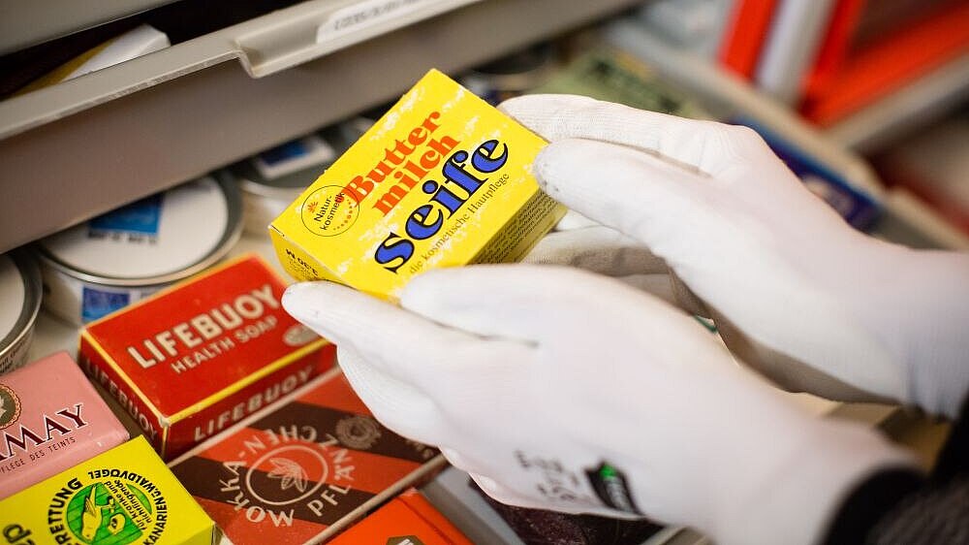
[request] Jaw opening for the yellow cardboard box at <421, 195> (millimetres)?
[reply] I'd put it at 54 millimetres.
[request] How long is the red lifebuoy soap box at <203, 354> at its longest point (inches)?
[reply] My estimate is 3.1 inches.
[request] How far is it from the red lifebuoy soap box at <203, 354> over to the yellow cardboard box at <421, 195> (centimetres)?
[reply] About 10.3 centimetres apart.
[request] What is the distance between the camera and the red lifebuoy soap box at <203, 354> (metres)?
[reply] About 0.460 metres.
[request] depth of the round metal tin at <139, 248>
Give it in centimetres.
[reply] Estimated at 49.9 centimetres.
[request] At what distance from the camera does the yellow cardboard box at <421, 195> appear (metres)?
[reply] It's about 0.424 metres away.
